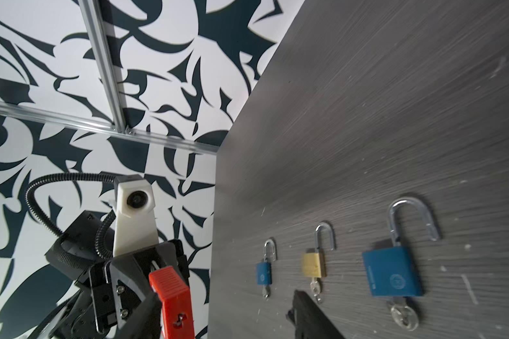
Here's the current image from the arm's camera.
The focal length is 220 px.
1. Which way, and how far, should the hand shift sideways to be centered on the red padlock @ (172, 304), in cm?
Around 3.6 centimetres left.
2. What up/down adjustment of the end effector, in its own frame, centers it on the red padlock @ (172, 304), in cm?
It's 5.2 centimetres down.
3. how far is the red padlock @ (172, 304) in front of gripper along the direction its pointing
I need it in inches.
That'd be 1.4 inches.
